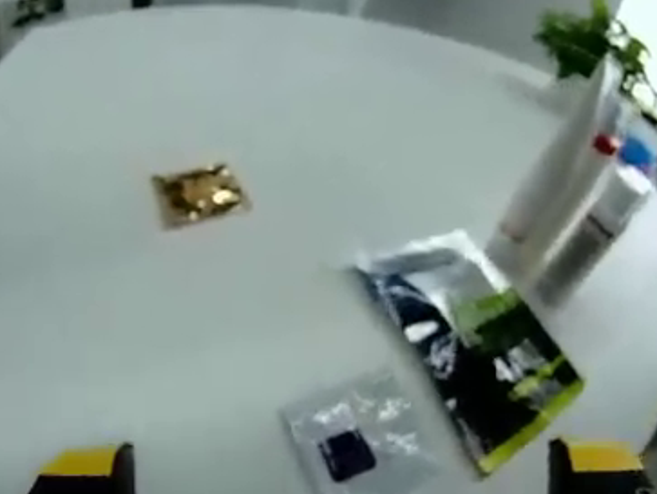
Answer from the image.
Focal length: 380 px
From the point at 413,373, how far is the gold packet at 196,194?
19.3 centimeters.
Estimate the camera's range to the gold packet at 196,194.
26.9 centimeters.
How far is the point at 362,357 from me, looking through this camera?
20.2 centimeters.
